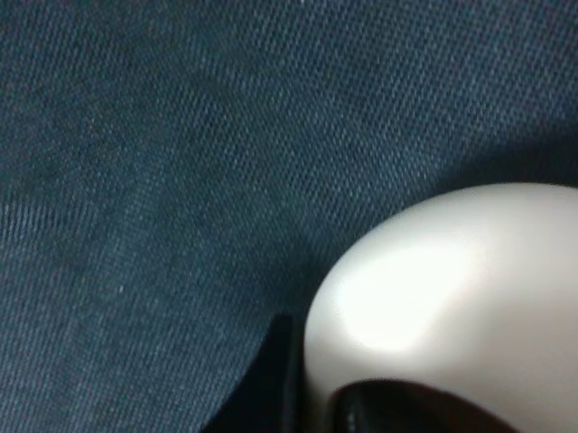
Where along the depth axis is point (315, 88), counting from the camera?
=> 16 centimeters
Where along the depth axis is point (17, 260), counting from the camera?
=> 18 centimeters
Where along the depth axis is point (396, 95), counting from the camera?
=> 15 centimeters
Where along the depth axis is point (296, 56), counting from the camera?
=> 16 centimeters
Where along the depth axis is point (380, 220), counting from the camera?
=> 16 centimeters
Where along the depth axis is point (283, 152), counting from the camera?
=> 16 centimeters
